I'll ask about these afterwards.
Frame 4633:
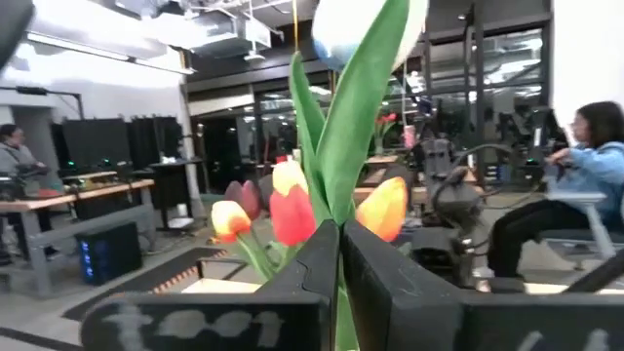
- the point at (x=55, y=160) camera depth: 3.3 metres
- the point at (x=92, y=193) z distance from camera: 3.0 metres
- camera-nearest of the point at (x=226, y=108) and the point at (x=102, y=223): the point at (x=102, y=223)
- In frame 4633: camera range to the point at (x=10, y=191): 2.7 metres
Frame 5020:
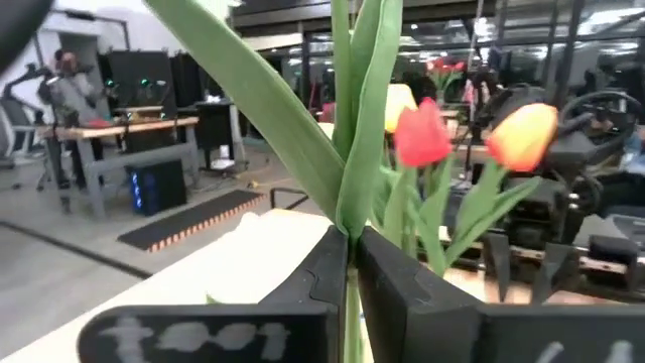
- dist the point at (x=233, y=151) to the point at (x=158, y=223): 2.1 metres
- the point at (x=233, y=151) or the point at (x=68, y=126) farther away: the point at (x=233, y=151)
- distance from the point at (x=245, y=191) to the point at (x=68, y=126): 1.7 metres
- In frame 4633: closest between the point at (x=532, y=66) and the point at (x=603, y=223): the point at (x=603, y=223)
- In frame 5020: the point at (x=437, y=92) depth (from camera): 2.1 metres
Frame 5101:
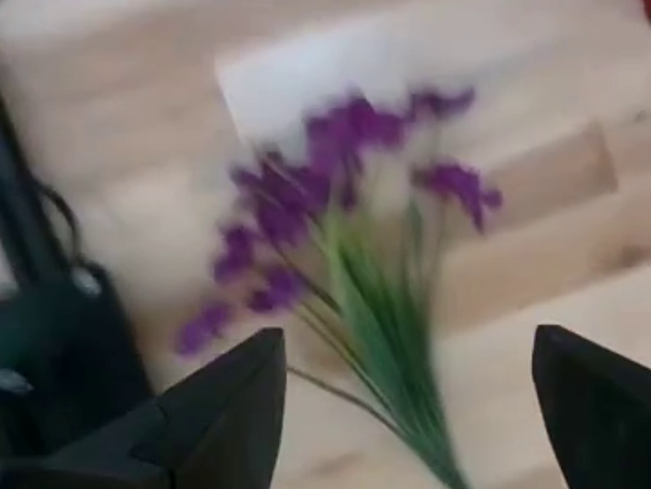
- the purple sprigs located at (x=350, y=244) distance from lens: 0.3 metres
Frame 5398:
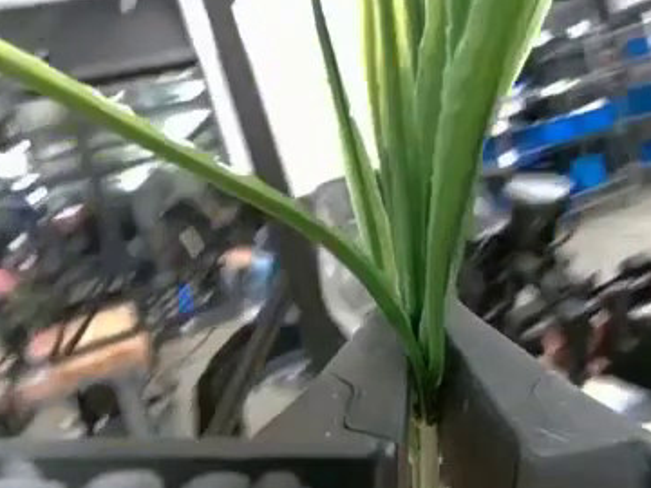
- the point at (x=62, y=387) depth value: 1.8 metres
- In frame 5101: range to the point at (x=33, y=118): 0.3 metres
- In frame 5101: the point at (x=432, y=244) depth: 0.3 metres
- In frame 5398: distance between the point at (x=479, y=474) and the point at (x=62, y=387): 2.0 metres
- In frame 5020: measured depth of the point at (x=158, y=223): 2.9 metres
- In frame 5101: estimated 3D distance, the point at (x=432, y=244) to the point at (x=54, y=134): 0.2 metres
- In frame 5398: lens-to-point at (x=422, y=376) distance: 0.1 metres
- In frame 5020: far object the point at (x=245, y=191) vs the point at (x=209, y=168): the point at (x=209, y=168)
